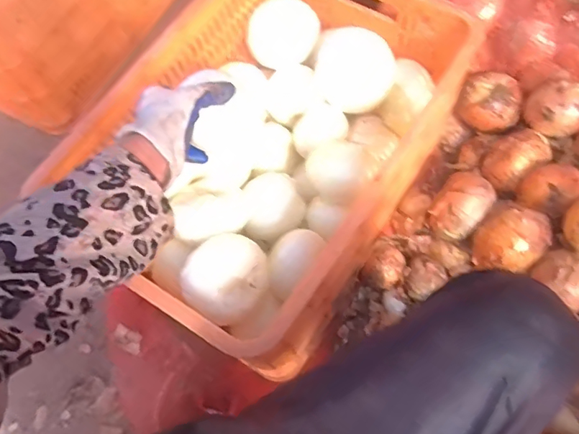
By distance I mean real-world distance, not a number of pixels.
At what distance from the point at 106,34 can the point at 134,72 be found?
395mm

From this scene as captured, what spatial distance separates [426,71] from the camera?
0.712 metres

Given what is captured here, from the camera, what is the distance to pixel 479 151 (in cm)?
81.6

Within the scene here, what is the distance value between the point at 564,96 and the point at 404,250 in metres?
0.332

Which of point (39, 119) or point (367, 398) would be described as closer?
point (367, 398)

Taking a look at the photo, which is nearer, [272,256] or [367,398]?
[367,398]

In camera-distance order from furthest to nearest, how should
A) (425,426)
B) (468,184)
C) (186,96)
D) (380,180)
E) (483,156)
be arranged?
(483,156), (468,184), (380,180), (186,96), (425,426)

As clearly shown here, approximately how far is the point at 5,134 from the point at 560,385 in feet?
3.499

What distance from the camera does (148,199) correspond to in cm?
46.4

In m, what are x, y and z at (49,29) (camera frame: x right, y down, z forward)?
(-0.404, -0.316, 0.852)

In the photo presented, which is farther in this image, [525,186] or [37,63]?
[37,63]

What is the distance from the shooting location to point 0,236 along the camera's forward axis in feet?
1.172

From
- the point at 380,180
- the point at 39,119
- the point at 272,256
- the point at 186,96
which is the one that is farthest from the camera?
the point at 39,119

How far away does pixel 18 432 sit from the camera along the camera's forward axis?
30.46 inches

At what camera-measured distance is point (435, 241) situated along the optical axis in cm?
77.2

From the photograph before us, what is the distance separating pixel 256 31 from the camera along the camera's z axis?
30.29 inches

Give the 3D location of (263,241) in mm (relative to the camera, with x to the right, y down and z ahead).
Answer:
(-37, 36, 722)

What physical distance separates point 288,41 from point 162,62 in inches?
7.96

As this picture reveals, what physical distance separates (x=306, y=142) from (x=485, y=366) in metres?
0.481

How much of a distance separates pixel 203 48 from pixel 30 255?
0.459 metres

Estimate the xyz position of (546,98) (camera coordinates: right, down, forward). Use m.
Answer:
(0.395, -0.182, 0.752)

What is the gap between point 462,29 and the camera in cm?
65.3

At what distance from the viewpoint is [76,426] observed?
77.1cm
